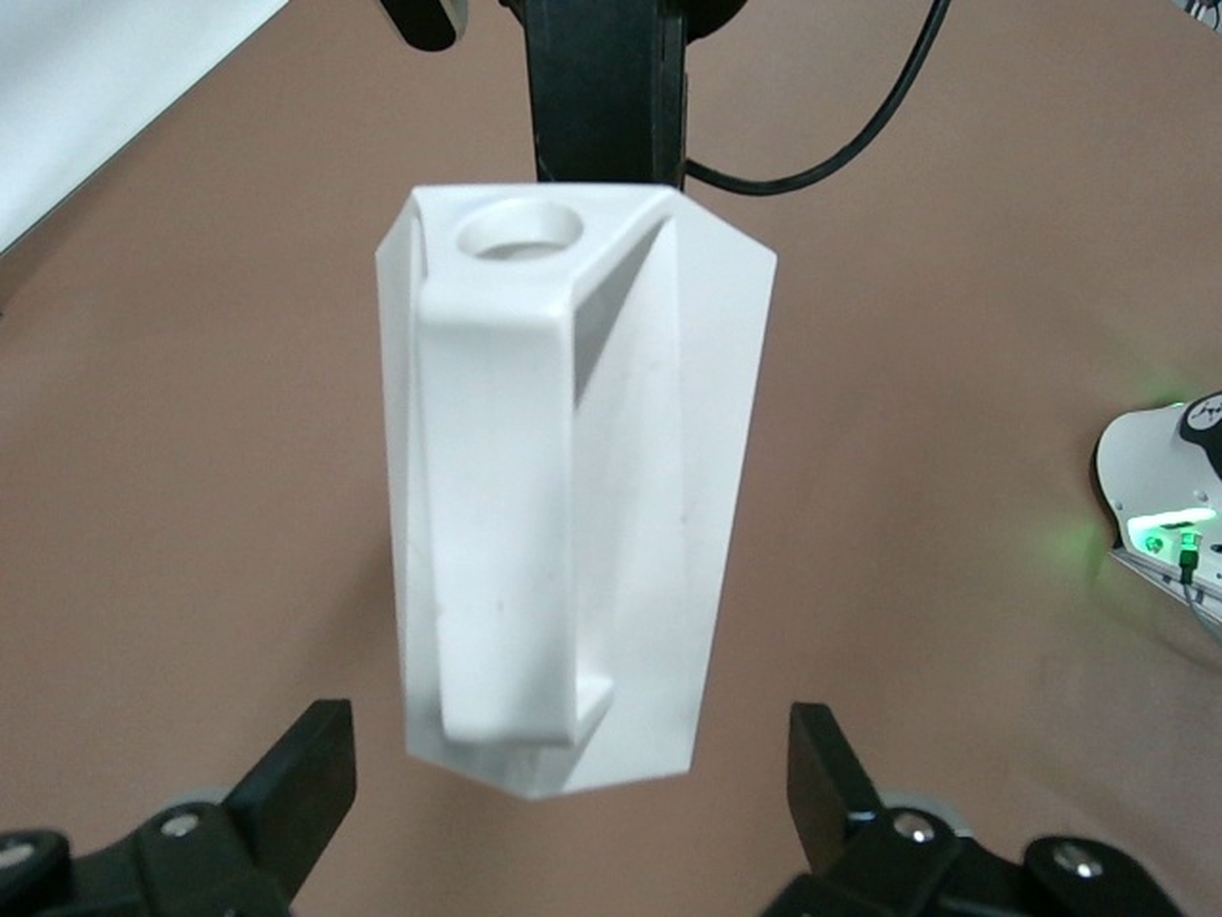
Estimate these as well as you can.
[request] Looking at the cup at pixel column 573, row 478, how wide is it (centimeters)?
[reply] approx. 8.7 cm
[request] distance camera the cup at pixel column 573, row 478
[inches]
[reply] approx. 5.9 in
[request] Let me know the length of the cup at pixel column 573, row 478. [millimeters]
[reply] approx. 143 mm
